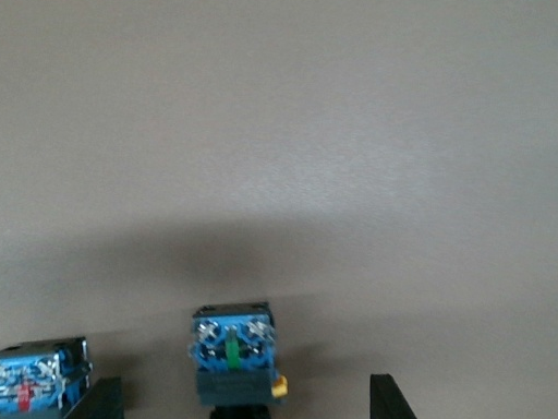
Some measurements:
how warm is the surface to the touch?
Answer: Can't tell from a photo.
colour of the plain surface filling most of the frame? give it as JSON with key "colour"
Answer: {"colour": "grey"}
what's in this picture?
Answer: A mostly bare grey surface with soft shadows, two blue-and-black mechanical or electronic-looking parts with coloured strips along the bottom, and dark gripper-like pieces at the lower edge.
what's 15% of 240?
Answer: 15% of 240 is 36.
When you look at this photo, can you tell me which of the two, the spot located at x=237, y=397 or the spot at pixel x=419, y=340, is positioned farther away from the camera that took it?
Answer: the spot at pixel x=419, y=340
